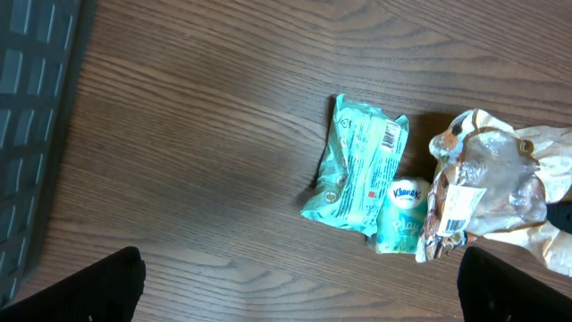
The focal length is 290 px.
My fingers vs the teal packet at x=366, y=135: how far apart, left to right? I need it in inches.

2.9 in right

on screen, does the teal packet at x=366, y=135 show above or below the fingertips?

above

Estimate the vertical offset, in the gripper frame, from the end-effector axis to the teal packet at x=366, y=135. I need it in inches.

1.0 in down

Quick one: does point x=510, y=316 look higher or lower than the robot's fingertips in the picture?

lower

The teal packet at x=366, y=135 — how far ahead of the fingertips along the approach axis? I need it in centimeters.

18.2 cm

